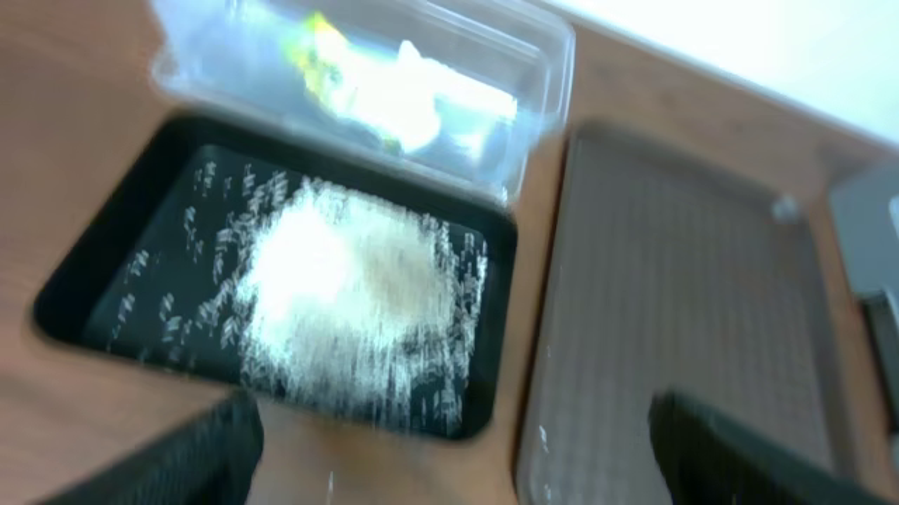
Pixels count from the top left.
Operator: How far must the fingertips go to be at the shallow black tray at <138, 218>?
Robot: Approximately 311 millimeters
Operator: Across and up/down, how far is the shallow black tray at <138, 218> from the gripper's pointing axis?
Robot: Left 217 millimeters / down 43 millimeters
